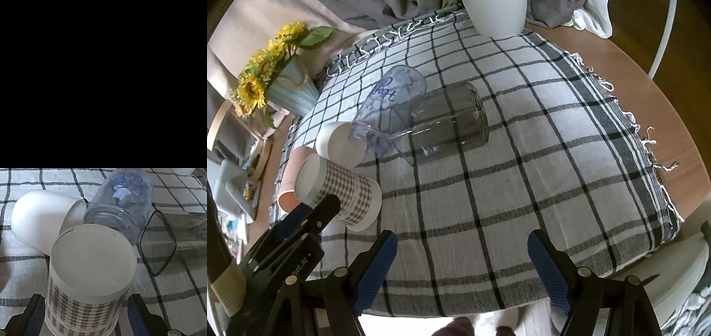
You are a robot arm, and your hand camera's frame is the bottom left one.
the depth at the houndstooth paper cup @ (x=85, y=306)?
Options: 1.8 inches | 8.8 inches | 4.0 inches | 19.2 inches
4.0 inches
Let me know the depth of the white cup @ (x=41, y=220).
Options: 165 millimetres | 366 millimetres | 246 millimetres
165 millimetres
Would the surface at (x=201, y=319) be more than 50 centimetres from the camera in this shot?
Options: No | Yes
No
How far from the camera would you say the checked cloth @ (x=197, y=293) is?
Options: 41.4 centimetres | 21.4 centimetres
21.4 centimetres
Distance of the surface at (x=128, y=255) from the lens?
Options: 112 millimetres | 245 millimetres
112 millimetres
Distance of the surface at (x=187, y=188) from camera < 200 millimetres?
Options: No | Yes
No
